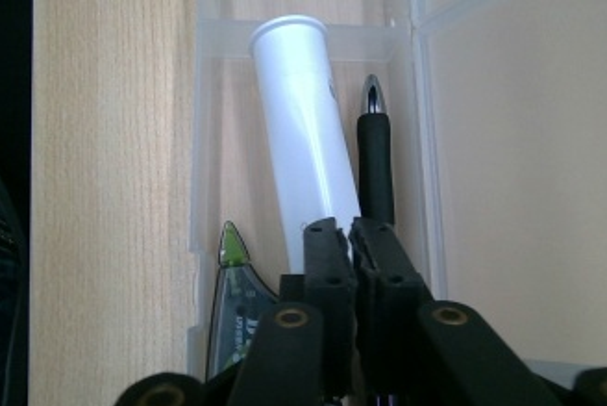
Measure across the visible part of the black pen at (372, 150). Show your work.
Physical span ≈ 1.0 cm
Edges: (360, 151), (390, 149)
Span in the image = √((390 - 360)² + (151 - 149)²) = 30 px
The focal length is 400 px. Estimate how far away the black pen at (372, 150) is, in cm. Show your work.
Distance from the camera = focal length · physical span / span in the image = 400 · 1.0 / 30 = 13.3 cm
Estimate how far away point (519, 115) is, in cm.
15.3
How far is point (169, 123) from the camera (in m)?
0.14
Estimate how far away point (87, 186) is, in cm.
13.4
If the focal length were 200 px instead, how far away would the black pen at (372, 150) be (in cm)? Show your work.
Distance from the camera = focal length · physical span / span in the image = 200 · 1.0 / 30 = 6.7 cm
